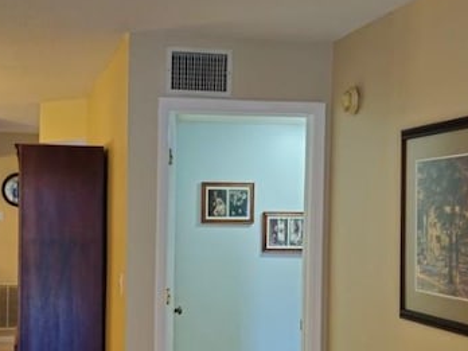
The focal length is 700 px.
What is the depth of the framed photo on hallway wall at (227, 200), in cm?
448.8
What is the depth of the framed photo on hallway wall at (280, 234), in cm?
456.2
